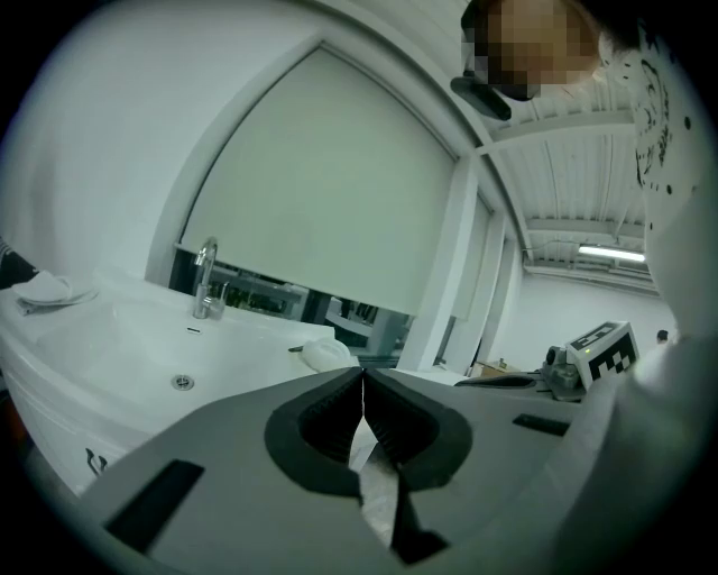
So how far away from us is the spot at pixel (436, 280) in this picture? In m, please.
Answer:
1.241 m
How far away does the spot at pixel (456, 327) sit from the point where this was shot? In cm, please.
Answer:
193.3 cm
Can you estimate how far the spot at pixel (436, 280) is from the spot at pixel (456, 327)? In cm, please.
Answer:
109.0 cm
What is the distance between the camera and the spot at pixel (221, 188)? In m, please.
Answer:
0.548 m
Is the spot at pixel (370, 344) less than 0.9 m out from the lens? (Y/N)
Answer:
N
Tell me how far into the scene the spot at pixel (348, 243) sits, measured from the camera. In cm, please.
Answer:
90.5 cm
